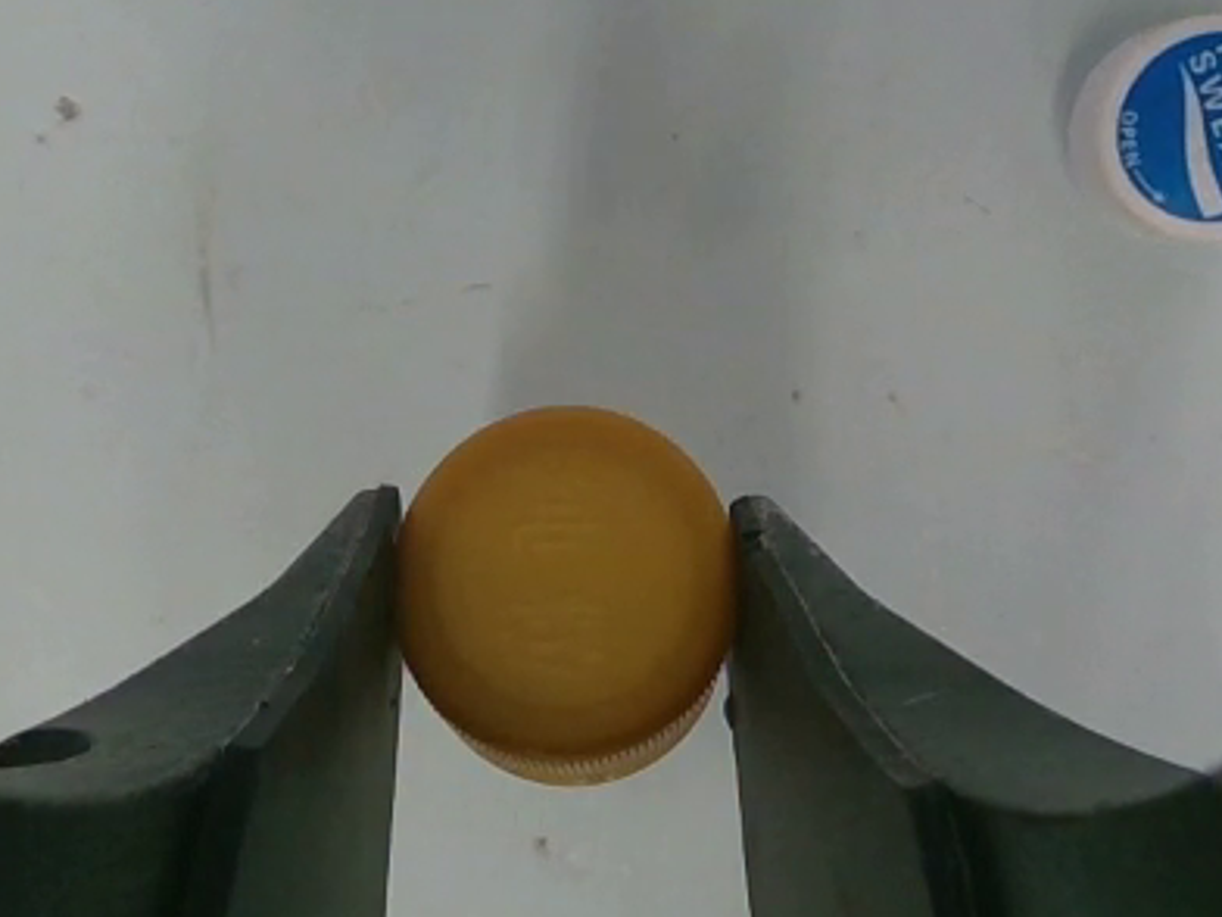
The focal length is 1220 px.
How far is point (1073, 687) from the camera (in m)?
0.188
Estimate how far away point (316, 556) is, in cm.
11.9
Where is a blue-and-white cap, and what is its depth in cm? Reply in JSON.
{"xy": [1195, 126], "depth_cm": 15.9}
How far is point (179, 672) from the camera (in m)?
0.092
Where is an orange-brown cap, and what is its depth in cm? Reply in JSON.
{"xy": [568, 584], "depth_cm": 12.8}
